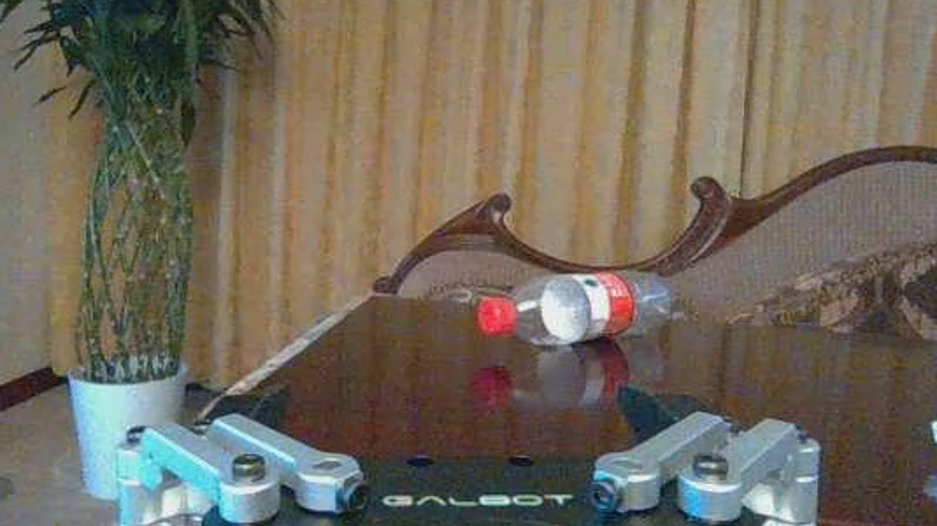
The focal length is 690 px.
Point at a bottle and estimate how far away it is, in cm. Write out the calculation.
Position in the image: (555, 307)
Opposite edges: (571, 274), (576, 340)
Size in pixels = √((576 − 571)² + (340 − 274)²) = 66 px
Physical size ≈ 6.0 cm
Depth = focal length × physical size ÷ size in pixels = 690 × 6.0 ÷ 66 = 62.7 cm
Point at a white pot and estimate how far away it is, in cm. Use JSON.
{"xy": [107, 407], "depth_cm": 188.1}
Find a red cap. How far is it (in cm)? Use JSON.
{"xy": [497, 314], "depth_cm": 58.3}
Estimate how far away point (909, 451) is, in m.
0.417
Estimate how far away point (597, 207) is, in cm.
242.2
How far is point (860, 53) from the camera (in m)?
2.274
